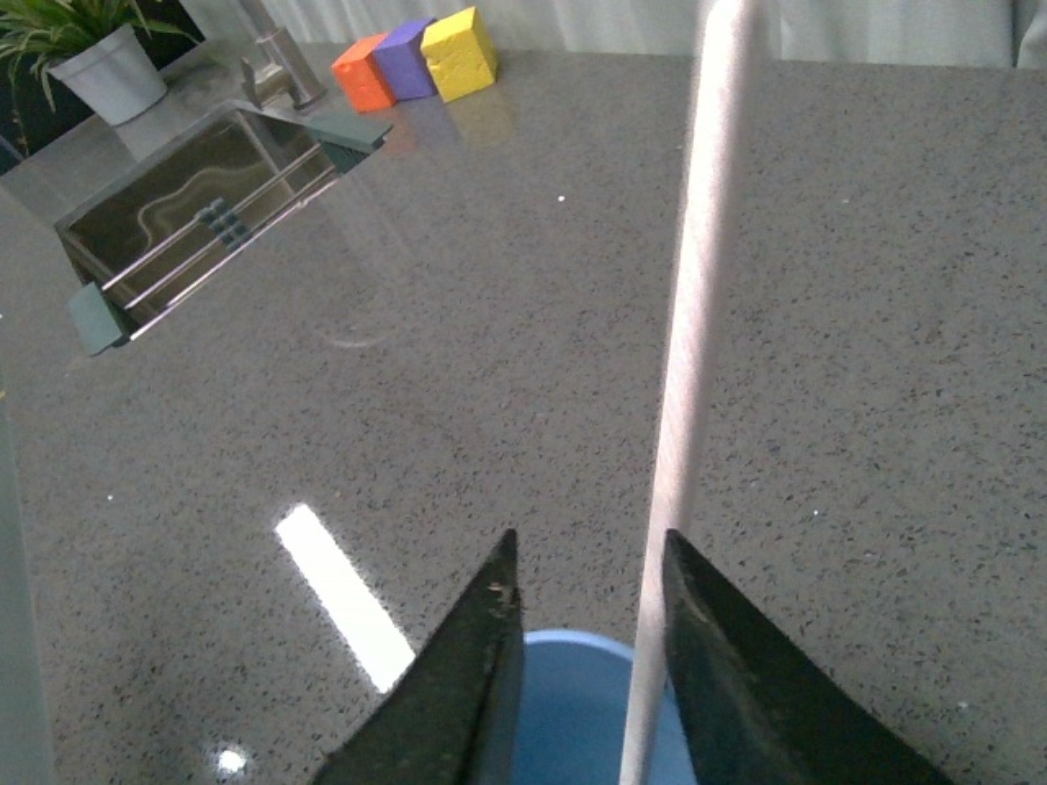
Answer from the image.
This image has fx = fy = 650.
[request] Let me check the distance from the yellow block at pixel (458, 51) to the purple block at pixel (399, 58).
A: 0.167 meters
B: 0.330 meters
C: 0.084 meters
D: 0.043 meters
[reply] C
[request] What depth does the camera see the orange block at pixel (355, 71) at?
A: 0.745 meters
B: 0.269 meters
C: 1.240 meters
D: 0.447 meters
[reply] A
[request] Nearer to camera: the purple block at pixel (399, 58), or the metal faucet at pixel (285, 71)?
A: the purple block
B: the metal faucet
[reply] A
